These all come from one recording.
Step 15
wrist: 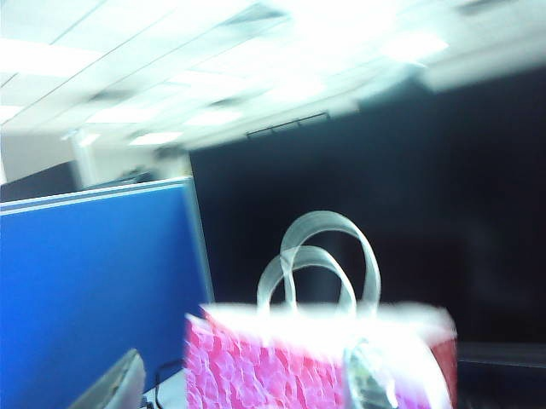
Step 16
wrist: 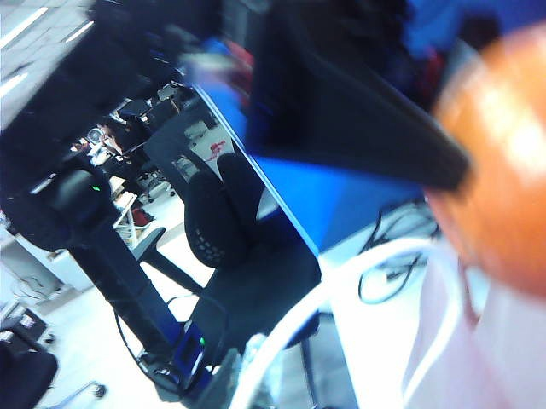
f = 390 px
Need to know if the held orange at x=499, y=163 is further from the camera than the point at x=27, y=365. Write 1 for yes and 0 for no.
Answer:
0
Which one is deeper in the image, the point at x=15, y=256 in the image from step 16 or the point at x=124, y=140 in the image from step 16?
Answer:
The point at x=124, y=140 in the image from step 16.
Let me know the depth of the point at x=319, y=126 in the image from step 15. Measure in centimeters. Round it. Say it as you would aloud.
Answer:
Fifty-eight centimetres.
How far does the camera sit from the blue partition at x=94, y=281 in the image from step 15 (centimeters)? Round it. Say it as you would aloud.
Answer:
Seventy-nine centimetres.
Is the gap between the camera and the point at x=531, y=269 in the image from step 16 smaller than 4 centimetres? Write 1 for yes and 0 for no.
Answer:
0
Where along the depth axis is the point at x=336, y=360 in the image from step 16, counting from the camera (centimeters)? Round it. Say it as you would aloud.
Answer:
One hundred forty-nine centimetres.
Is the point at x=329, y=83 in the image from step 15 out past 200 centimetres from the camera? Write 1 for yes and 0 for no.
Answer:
1
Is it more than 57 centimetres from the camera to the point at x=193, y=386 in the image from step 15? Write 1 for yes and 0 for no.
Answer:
0
